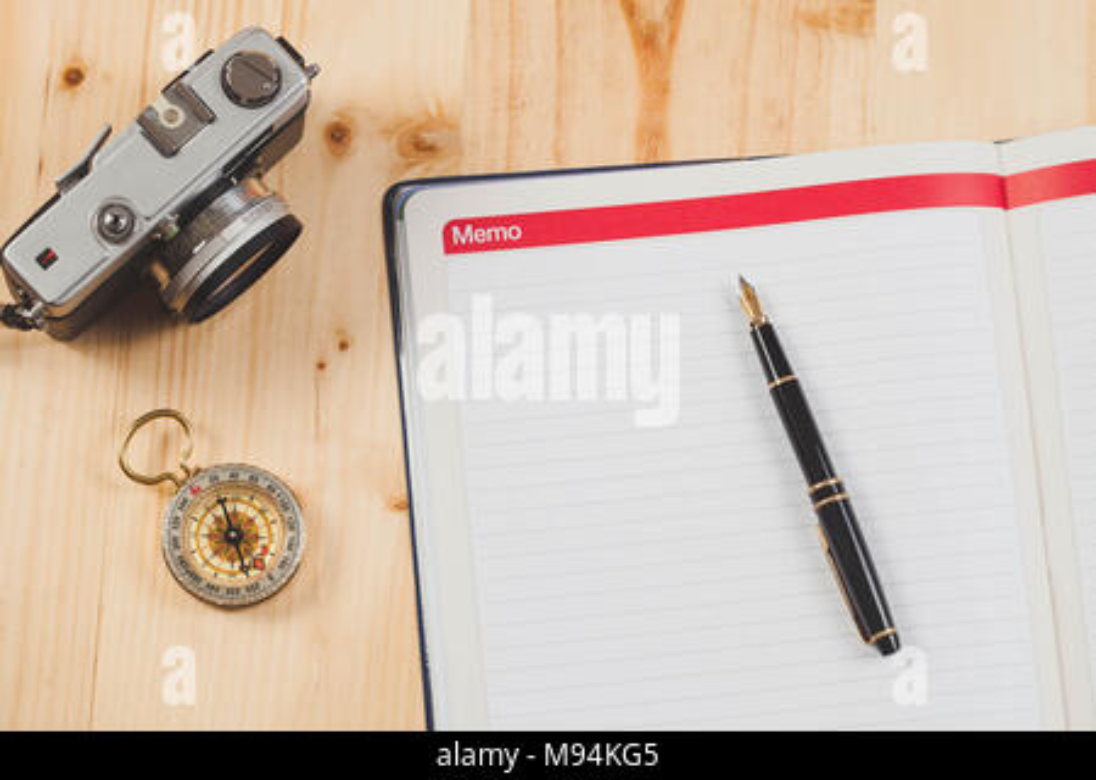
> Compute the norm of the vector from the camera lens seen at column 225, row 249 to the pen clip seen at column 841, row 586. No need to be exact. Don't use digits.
twenty-three centimetres
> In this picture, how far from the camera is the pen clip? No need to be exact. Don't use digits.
sixty-one centimetres
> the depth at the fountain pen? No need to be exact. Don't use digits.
sixty-one centimetres
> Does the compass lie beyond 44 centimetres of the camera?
yes
